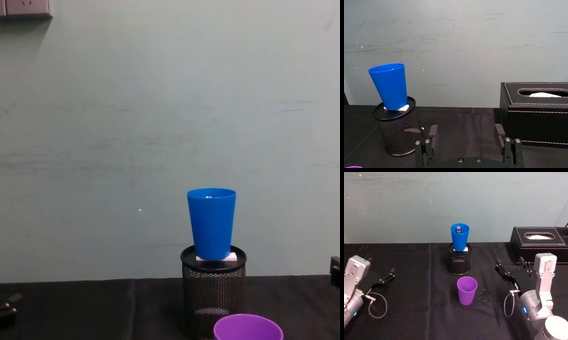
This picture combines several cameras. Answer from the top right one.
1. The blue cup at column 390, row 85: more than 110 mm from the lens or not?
Yes
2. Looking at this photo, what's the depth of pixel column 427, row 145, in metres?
It's about 0.134 m away.
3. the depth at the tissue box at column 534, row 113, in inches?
Close to 10.3 in.
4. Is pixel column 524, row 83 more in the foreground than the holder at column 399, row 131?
No
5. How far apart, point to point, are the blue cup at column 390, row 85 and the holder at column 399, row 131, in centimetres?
Somewhere around 8.8 cm.
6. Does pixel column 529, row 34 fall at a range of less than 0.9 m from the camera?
Yes
